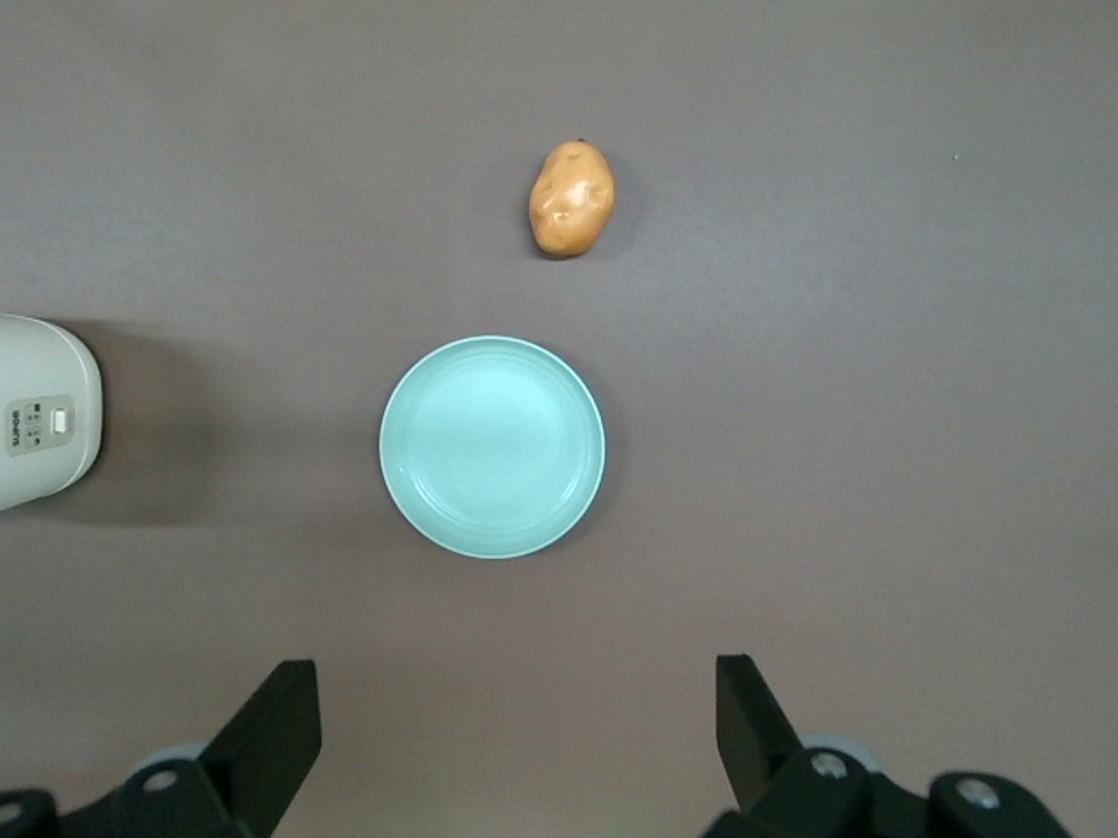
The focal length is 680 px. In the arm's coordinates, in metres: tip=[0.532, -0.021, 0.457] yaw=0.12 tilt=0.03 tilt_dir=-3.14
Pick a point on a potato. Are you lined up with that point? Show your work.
Potato: pixel (572, 198)
Spot straight below the gripper: (574, 417)
Error right in the picture: about 0.003 m
Error up in the picture: about 0.181 m
Picture right, in the arm's axes = (cos(yaw), sin(yaw)) = (cos(0.12), sin(0.12)) = (0.993, 0.120)
Picture up, in the arm's axes = (-sin(yaw), cos(yaw)) = (-0.120, 0.993)
Move = error right * picture right + error up * picture up = 0.003 * (0.993, 0.120) + 0.181 * (-0.120, 0.993) = (-0.019, 0.180) m
Target = tip + move = (0.532, -0.021) + (-0.019, 0.180) = (0.513, 0.159) m
Length of the move = sqrt((-0.019)^2 + 0.180^2) = 0.181 m
Lined up (within 0.02 m)? 0.181 >= 0.02, so no
